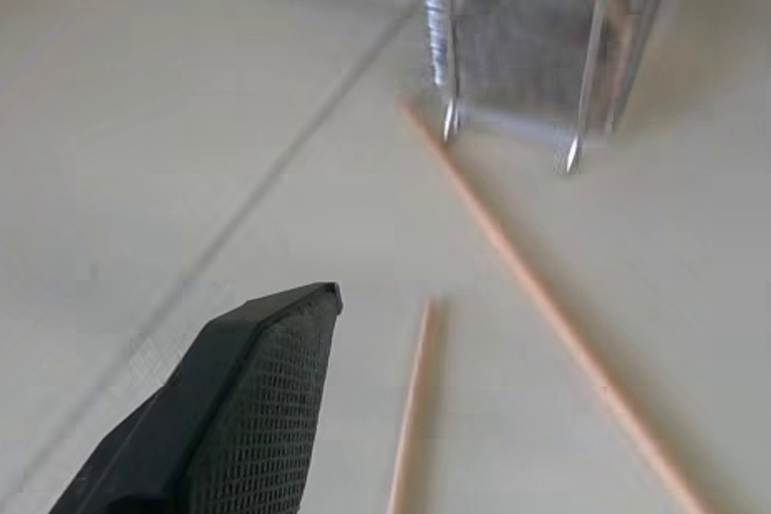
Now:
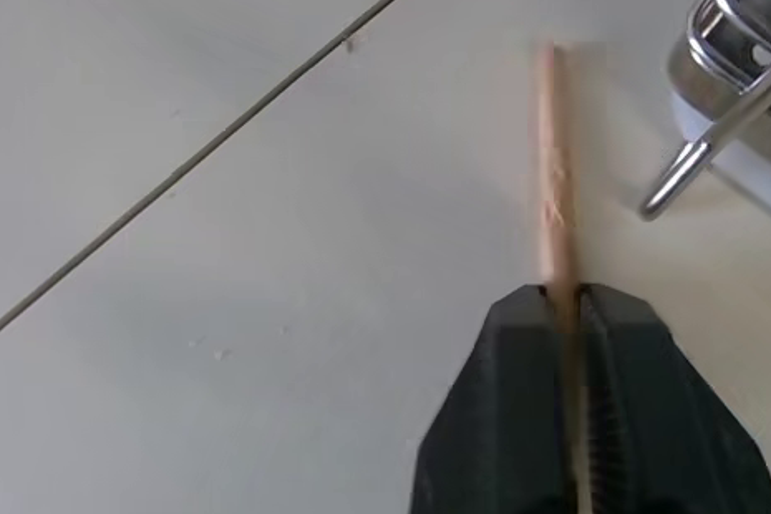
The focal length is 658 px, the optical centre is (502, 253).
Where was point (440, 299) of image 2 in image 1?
[383, 201]
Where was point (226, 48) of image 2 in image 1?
[263, 143]
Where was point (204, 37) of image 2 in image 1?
[253, 141]
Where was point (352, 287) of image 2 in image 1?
[345, 209]
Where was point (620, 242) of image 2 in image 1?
[448, 160]
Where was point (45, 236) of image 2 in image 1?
[204, 232]
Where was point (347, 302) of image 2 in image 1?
[345, 215]
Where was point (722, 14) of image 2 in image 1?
[443, 58]
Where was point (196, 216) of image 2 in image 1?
[270, 205]
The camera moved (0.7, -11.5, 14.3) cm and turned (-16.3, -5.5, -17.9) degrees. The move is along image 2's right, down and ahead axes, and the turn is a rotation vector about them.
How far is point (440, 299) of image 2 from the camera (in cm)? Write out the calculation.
Match in image 1: (383, 201)
Lens distortion: small
With the camera's turn undone = (383, 201) rotated by (16.3, 5.5, 17.9) degrees = (494, -20)
Disparity in y = -20 - 299 = -319 px
Pixels from centre = -20 - 253 = -273 px
Depth = (focal length * move down - pixels from centre * move ahead) / disparity = (658 * (-11.5) - (-273) * 14.3) / (-319) = (-7567 - (-3903.9)) / (-319) = -3663.1 / (-319) = 11.5 cm
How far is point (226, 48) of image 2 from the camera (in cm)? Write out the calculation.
Match in image 1: (263, 143)
Lens distortion: small
With the camera's turn undone = (263, 143) rotated by (16.3, 5.5, 17.9) degrees = (389, -123)
Disparity in y = -123 - 48 = -171 px
Pixels from centre = -123 - 253 = -376 px
Depth = (focal length * move down - pixels from centre * move ahead) / disparity = (658 * (-11.5) - (-376) * 14.3) / (-171) = (-7567 - (-5376.8)) / (-171) = -2190.2 / (-171) = 12.8 cm
